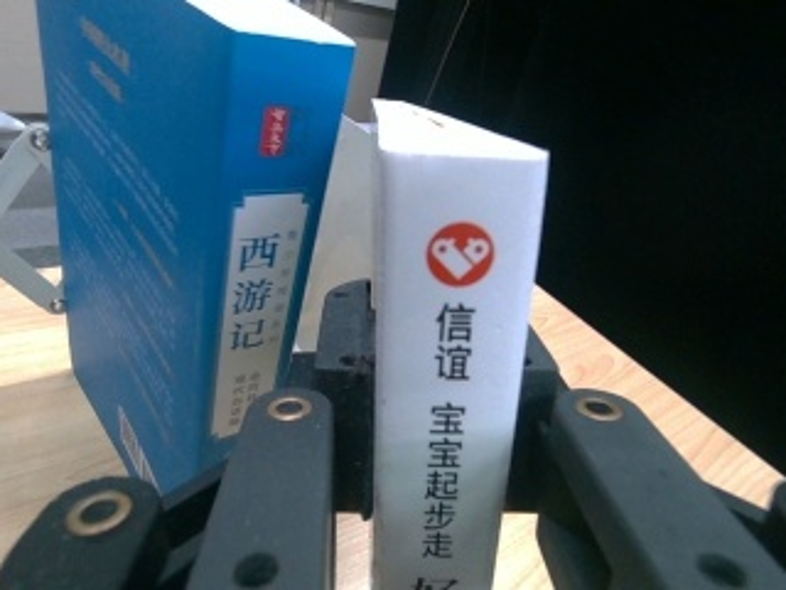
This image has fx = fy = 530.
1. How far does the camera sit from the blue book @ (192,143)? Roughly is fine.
about 5 in
